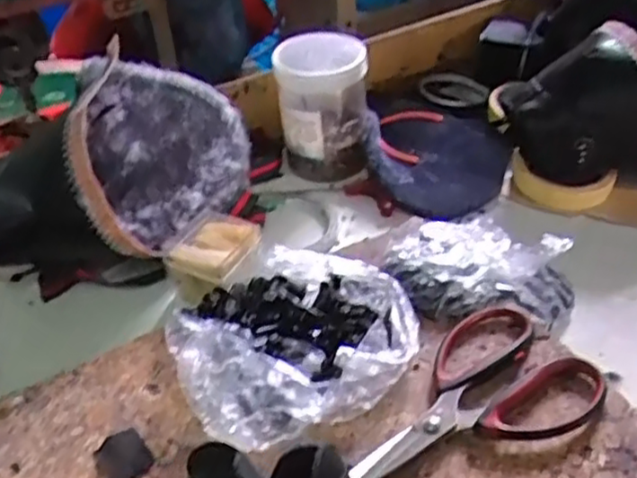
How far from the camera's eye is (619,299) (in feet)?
1.77

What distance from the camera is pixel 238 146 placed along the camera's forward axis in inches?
27.59

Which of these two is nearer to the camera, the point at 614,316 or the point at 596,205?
the point at 614,316

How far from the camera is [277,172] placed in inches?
28.92

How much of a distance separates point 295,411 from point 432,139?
38.8 centimetres

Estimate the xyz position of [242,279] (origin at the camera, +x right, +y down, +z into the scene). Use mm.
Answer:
(-59, 32, 538)

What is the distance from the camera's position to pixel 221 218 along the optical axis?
0.58 metres

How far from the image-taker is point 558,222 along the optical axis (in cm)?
63.8

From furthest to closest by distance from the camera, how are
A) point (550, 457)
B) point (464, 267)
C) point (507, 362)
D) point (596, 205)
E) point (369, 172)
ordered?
point (369, 172), point (596, 205), point (464, 267), point (507, 362), point (550, 457)

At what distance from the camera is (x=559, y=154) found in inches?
25.07

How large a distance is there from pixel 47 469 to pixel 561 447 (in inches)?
12.47

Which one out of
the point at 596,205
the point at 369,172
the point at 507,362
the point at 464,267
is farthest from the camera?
the point at 369,172

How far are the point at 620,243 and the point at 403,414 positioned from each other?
309 mm

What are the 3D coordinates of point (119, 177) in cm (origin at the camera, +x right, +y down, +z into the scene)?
(-17.8, -5.5, 62.6)

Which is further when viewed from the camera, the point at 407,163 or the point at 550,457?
the point at 407,163

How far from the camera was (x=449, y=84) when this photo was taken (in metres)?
0.83

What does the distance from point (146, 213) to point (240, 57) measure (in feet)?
5.05

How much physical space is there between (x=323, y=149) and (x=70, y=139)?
0.26 metres

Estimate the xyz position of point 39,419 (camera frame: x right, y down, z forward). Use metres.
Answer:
(-0.185, 0.120, 0.469)

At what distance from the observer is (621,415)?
16.79 inches

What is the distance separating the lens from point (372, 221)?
2.133ft

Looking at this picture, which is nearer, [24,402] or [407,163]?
[24,402]

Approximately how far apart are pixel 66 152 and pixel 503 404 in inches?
13.86
